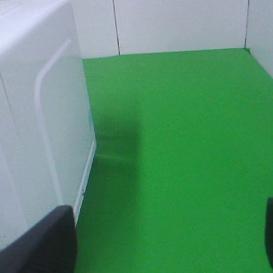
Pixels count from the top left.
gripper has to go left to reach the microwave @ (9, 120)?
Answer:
Yep
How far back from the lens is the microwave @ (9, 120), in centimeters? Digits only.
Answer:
24.6
